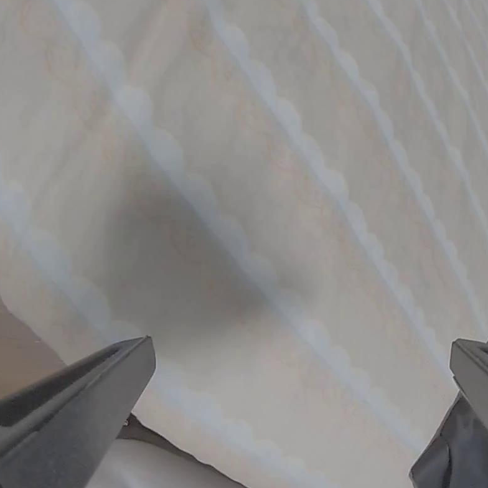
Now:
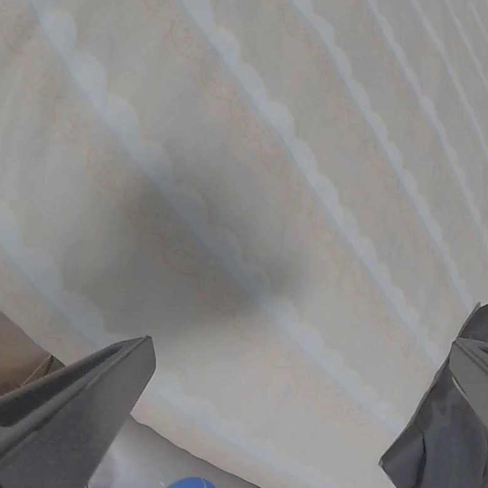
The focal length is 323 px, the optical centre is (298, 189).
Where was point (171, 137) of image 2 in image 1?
[245, 210]
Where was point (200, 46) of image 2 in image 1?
[266, 120]
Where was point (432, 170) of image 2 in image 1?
[459, 216]
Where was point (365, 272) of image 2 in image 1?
[403, 316]
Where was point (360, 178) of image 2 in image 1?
[400, 232]
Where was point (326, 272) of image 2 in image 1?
[373, 319]
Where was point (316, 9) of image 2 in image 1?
[362, 73]
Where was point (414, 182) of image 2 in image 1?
[444, 229]
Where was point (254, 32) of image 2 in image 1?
[312, 101]
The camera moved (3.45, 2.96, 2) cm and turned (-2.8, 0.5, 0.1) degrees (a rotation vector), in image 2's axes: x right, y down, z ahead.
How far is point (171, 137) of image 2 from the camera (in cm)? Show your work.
Same point in image 1: (245, 210)
Lens distortion: too large to triangulate
Depth by eye ≈ 16.0 cm
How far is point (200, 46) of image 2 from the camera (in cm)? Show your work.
Same point in image 1: (266, 120)
Lens distortion: too large to triangulate
Depth by eye ≈ 17.0 cm
